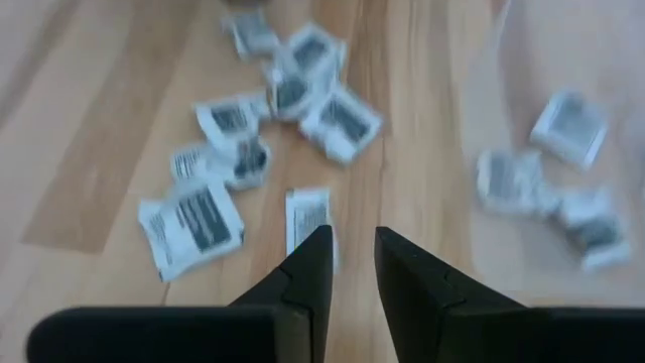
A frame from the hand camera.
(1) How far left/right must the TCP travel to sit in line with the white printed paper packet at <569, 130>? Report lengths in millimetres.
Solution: Something like 183 millimetres to the right.
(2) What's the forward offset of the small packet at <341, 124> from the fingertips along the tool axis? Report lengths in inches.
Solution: That'd be 5.6 inches.
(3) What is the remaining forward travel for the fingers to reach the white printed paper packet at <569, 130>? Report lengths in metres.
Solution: 0.156 metres ahead.
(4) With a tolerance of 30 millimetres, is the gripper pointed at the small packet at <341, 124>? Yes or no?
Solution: Yes.
